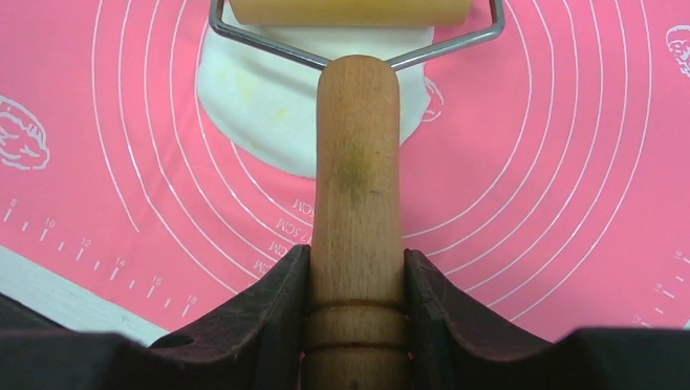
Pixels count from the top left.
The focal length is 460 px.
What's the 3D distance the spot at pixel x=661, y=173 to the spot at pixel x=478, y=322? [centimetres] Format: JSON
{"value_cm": 18.8}

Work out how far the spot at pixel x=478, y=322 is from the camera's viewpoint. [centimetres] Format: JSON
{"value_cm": 8.3}

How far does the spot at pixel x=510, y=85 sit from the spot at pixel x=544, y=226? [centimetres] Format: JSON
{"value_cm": 7.0}

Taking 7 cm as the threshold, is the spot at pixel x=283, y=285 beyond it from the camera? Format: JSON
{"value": true}

